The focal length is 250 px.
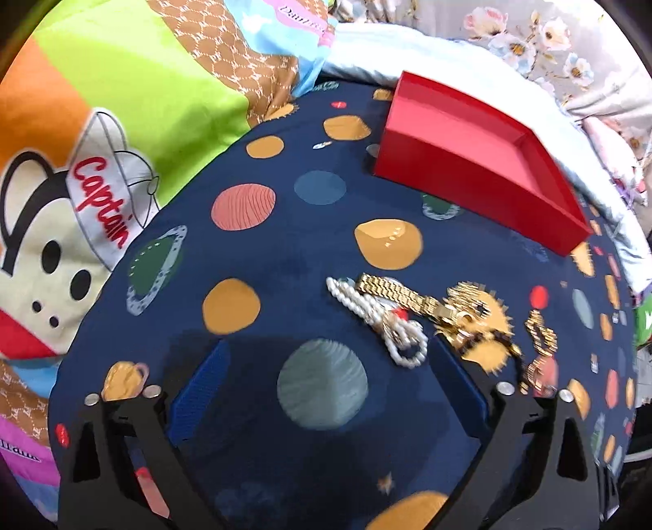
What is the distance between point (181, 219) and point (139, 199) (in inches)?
1.87

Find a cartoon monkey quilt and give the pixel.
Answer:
(82, 204)

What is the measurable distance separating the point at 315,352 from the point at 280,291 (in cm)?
4.1

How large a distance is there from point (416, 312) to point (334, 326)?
52 millimetres

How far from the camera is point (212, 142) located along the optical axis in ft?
0.69

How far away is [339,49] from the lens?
0.34m

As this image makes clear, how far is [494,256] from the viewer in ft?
0.57

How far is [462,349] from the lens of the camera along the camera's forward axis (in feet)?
0.45

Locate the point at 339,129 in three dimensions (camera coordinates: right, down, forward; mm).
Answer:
(14, -148, 245)

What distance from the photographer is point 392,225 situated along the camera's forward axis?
0.557ft

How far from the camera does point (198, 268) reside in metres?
0.15

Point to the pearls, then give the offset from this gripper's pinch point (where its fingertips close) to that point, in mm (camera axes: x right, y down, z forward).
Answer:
(379, 318), offset (30, -5, 4)

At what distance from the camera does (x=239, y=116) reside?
0.742ft

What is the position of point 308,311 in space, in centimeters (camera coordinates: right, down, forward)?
(-1.0, 2.7, 14.2)

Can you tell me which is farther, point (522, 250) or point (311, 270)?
point (522, 250)

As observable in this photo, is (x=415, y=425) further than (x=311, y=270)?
No

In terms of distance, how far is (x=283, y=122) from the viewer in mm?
249

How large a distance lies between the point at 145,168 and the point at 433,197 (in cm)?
24.2
